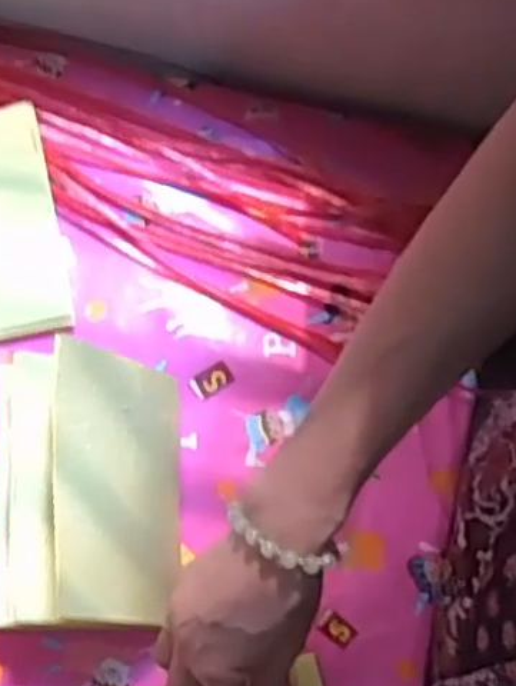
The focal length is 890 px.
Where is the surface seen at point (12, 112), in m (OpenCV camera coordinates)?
(-0.174, -0.162, 0.635)

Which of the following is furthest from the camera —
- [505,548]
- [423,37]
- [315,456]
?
[423,37]

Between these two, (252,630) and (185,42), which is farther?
(185,42)

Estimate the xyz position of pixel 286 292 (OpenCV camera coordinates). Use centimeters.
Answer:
(1.8, -3.3, 61.7)

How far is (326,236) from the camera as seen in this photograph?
0.637 meters

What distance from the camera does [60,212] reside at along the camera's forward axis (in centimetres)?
63.3

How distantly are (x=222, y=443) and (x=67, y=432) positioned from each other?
125 mm

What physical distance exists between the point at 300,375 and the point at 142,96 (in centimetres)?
23.9

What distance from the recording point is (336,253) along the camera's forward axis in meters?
0.633

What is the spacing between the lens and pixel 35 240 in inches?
24.36

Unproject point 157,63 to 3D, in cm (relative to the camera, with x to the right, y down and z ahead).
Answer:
(-7.7, -20.8, 68.9)

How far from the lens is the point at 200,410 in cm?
58.9

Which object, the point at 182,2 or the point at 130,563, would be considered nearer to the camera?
the point at 130,563

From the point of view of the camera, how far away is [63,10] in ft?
2.163

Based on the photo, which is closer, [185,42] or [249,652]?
[249,652]

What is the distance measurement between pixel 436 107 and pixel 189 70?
0.183 meters

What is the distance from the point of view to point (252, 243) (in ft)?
2.062

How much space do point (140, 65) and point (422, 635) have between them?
454 mm

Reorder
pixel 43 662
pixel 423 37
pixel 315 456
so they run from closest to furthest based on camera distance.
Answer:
pixel 315 456 → pixel 43 662 → pixel 423 37

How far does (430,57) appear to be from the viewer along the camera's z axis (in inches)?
24.44

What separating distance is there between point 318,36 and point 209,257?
0.162m

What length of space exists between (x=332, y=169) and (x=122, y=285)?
0.168 meters

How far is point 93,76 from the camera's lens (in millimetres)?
667
